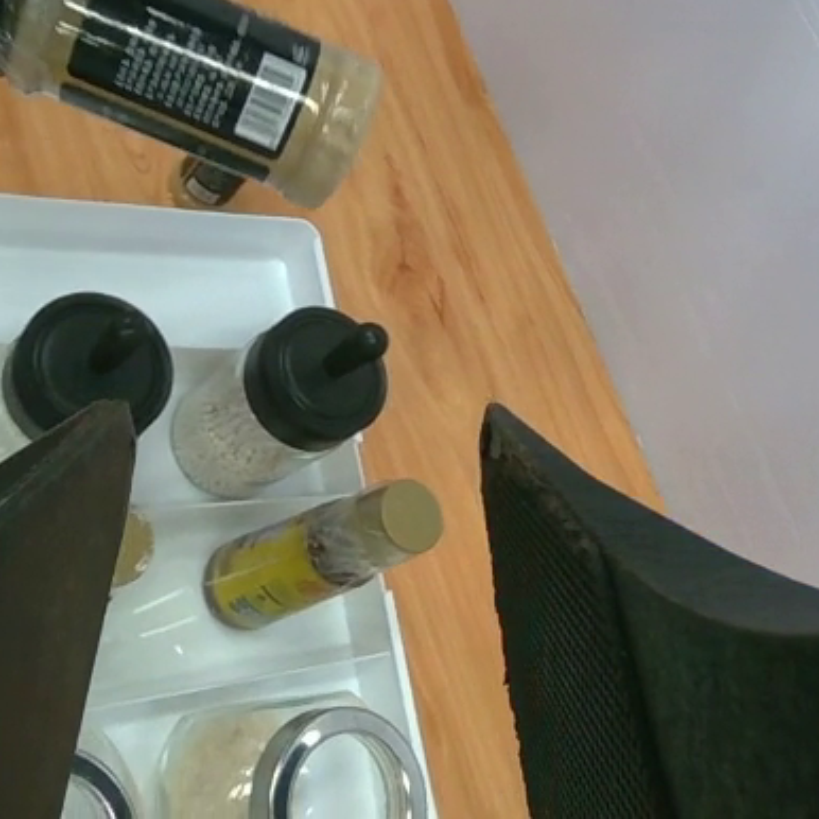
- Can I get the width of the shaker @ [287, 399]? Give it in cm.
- Just about 5.7 cm.
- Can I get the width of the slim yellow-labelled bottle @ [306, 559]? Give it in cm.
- Just about 3.5 cm.
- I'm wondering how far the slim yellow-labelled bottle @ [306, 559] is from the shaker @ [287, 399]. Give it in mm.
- approx 67 mm
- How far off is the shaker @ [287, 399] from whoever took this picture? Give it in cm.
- Close to 39.2 cm.
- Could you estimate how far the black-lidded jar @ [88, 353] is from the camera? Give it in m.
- Depth: 0.350 m.
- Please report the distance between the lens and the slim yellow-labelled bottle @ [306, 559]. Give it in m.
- Roughly 0.376 m.
